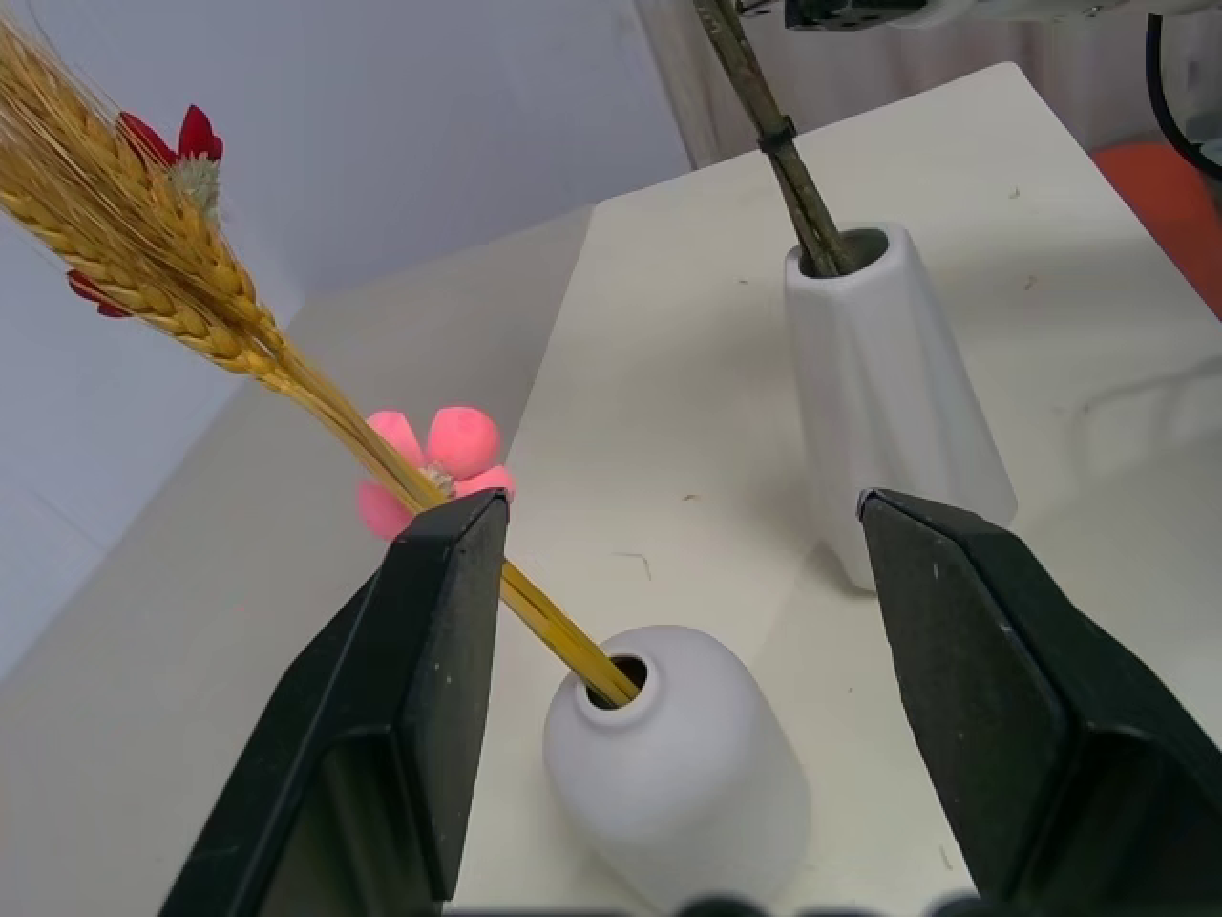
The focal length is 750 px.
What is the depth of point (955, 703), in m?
0.08
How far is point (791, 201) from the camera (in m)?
0.24
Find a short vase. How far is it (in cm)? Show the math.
Pixel: (673, 765)
Edge pixels: (586, 840), (773, 715)
Apparent size = √((773 - 586)² + (840 - 715)²) = 225 px
Actual size ≈ 7.0 cm
Distance from the camera = focal length × actual size / apparent size = 750 × 7.0 / 225 = 23.3 cm
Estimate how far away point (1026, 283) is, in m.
0.43
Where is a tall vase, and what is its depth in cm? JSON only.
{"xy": [886, 390], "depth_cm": 26.2}
